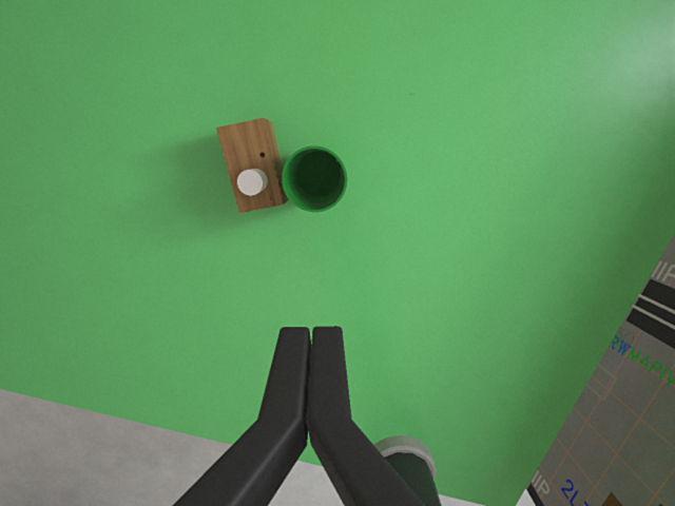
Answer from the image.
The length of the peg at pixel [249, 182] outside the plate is 1 inch.
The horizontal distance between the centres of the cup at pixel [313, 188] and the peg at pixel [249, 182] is 2 inches.
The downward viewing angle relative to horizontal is 74°.
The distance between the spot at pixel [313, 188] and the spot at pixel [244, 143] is 3 inches.
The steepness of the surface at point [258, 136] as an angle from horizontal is 0°.
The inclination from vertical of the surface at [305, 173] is 90°.
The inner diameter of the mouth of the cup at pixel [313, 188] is 2 inches.
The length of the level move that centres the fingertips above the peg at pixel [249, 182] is 3 inches.
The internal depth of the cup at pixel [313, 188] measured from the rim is 3 inches.
